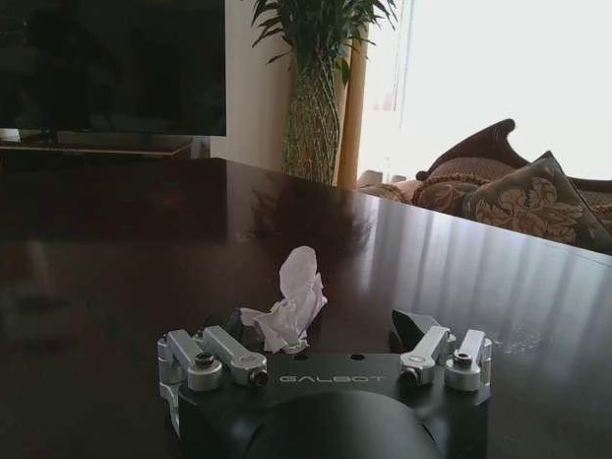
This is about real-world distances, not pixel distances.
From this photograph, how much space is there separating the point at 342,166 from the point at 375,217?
231.6 centimetres

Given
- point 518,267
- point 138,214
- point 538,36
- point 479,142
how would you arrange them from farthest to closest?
point 538,36 > point 479,142 > point 138,214 > point 518,267

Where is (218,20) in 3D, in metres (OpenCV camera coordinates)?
(-0.480, -1.154, 2.106)

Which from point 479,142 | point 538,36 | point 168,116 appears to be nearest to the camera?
point 479,142

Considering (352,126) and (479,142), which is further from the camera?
(352,126)

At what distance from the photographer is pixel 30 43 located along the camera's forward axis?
1.908 m

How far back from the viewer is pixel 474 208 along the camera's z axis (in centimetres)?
127.3

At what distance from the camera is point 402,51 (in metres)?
2.356

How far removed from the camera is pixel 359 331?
0.219 m

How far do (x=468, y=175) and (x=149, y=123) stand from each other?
1.742m

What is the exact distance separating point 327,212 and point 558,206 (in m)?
0.991

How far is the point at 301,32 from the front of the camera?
1874 mm

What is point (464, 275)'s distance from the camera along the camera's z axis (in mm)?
297

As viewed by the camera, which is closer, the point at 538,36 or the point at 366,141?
the point at 538,36

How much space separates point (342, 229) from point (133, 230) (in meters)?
0.201

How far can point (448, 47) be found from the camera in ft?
7.099

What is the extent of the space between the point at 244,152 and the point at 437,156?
1312 millimetres

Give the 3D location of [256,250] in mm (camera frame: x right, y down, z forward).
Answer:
(-43, 18, 329)

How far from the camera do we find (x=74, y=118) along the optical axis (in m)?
2.087

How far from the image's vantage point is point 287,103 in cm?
286.5

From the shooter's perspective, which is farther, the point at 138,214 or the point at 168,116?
the point at 168,116

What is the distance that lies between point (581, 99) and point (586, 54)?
0.639ft

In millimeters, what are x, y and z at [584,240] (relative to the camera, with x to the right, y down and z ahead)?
(784, 32, 1081)
